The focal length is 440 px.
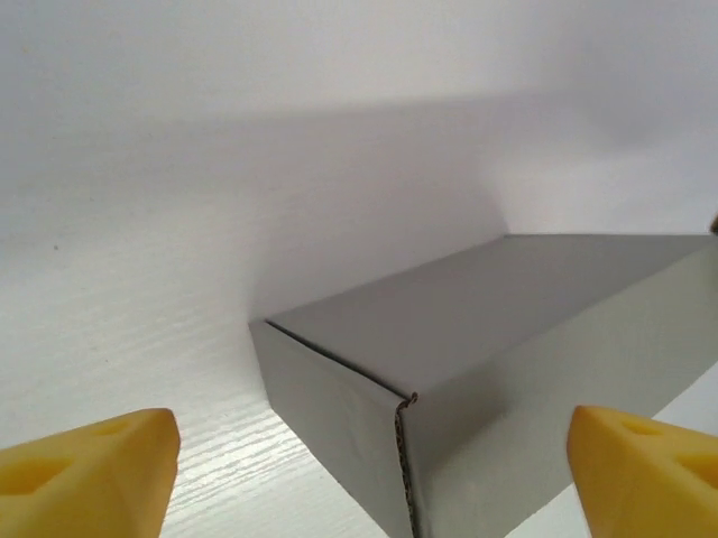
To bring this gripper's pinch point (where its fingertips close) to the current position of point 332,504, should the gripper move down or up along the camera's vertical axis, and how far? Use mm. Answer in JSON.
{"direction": "down", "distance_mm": 73}

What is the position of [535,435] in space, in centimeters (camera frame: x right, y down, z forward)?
(4.5, 4.1, 10.8)

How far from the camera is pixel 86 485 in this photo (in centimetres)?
6.6

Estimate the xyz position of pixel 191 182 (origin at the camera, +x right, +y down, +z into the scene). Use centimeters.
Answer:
(-6.0, -3.2, 16.0)

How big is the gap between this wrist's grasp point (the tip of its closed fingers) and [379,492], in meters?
0.020

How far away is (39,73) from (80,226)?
4.8 cm

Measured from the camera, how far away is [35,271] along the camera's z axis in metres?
0.138

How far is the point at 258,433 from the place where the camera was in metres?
0.179

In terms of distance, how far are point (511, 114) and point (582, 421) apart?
0.648 feet

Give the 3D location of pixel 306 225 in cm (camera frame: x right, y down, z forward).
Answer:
(-2.0, -1.8, 18.4)

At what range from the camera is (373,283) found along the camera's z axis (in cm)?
19.9

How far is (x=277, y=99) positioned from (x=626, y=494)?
0.165 meters

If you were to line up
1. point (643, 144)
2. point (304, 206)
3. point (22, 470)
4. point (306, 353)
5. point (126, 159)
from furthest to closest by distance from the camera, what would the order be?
point (643, 144) > point (304, 206) > point (126, 159) > point (306, 353) > point (22, 470)

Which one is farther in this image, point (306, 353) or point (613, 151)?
point (613, 151)

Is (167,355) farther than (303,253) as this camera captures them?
No

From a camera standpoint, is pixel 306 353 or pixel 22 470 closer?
pixel 22 470

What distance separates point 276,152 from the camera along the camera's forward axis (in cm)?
17.5

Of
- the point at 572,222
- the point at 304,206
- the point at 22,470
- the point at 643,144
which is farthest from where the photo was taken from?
the point at 643,144

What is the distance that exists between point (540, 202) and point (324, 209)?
14.2 centimetres

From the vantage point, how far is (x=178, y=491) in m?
0.164

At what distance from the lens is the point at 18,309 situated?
0.447 ft

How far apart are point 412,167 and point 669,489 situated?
0.552 feet

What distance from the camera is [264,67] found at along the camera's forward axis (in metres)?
0.171

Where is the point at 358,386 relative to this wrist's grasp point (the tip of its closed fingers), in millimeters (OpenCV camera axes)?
(-1, -8, 6)

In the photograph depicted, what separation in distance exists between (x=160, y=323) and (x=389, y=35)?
0.158 metres

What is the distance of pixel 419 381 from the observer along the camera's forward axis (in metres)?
0.093

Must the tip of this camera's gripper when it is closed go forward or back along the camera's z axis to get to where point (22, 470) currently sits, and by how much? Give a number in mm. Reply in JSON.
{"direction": "back", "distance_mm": 21}
